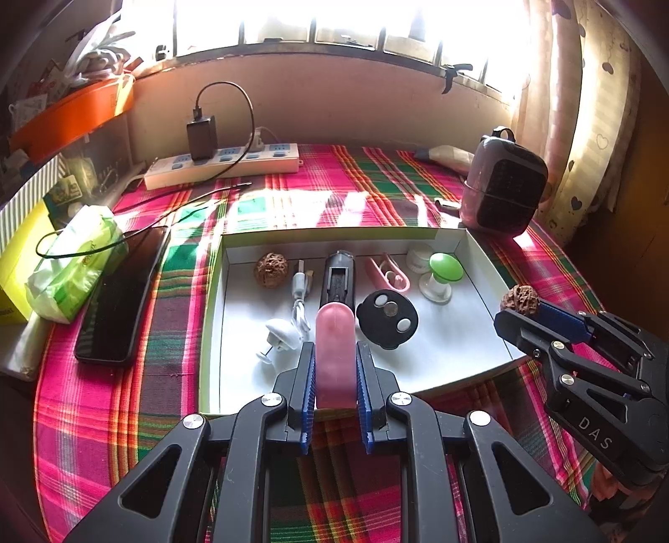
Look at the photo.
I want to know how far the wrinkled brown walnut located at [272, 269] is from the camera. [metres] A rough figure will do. Roughly 0.20 m from the viewpoint.
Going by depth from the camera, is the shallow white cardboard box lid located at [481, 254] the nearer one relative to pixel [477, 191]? yes
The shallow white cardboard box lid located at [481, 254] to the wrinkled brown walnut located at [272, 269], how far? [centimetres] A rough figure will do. I'd say 20 cm.
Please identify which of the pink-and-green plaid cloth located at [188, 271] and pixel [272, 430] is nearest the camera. Pixel [272, 430] is nearer the lens.
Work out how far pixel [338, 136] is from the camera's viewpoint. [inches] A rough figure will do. Estimated at 19 in.
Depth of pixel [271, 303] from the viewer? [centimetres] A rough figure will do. That's 20 cm.
